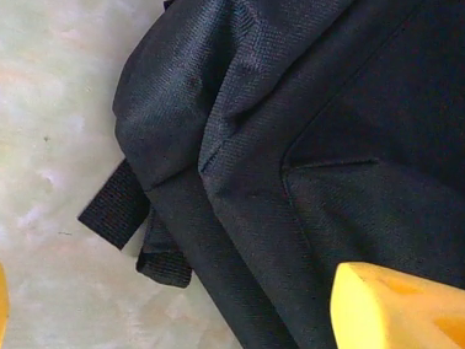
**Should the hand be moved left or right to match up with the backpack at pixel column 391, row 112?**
Pretty sure it's right.

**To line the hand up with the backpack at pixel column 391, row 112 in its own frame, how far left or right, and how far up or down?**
It's 9.9 cm to the right and 3.6 cm down.

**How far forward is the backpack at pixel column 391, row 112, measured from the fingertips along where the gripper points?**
Close to 12.1 cm.

